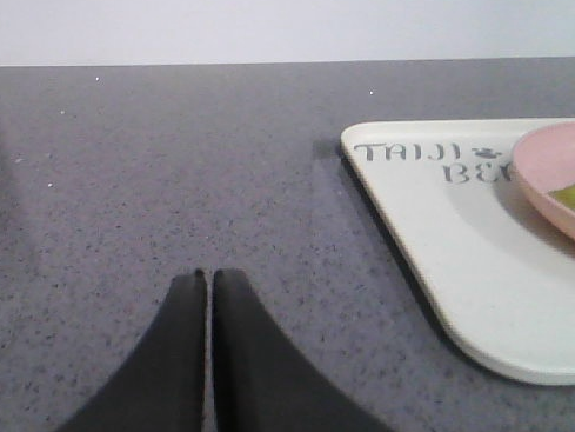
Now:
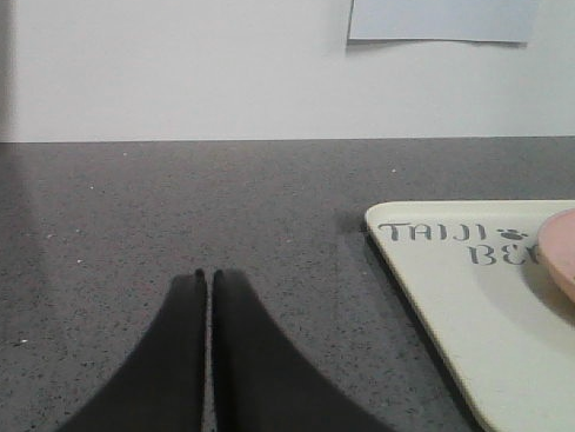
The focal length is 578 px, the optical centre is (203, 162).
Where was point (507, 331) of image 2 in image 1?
[477, 246]
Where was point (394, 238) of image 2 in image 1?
[369, 158]
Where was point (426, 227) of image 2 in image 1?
[401, 147]
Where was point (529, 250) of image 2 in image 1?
[503, 168]
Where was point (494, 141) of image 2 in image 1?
[472, 62]
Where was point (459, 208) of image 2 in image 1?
[435, 128]
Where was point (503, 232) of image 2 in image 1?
[478, 151]
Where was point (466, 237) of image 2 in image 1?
[440, 156]
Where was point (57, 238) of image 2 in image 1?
[26, 162]
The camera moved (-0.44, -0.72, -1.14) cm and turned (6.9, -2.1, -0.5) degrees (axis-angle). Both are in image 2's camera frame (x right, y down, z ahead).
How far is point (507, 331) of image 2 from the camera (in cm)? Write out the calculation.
Same point in image 1: (477, 246)
Lens distortion: small
Corrected for the turn = (477, 246) rotated by (-6.9, 2.1, 0.5) degrees = (510, 324)
Disparity in y = 324 - 331 = -7 px, too small to triangulate
Depth by eye ~ 32.6 cm
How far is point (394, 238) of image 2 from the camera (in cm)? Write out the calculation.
Same point in image 1: (369, 158)
Lens distortion: small
Corrected for the turn = (369, 158) rotated by (-6.9, 2.1, 0.5) degrees = (393, 230)
Disparity in y = 230 - 238 = -8 px, too small to triangulate
Depth by eye ~ 43.9 cm
